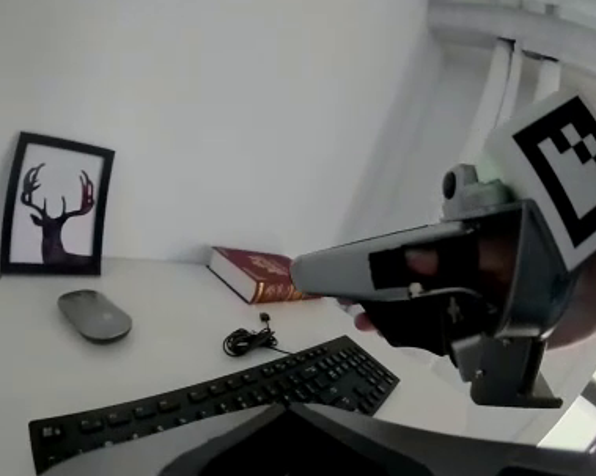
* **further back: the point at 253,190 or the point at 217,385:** The point at 253,190.
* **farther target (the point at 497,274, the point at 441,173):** The point at 441,173.
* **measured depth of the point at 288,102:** 53.1 cm.
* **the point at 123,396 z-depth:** 14.0 cm.
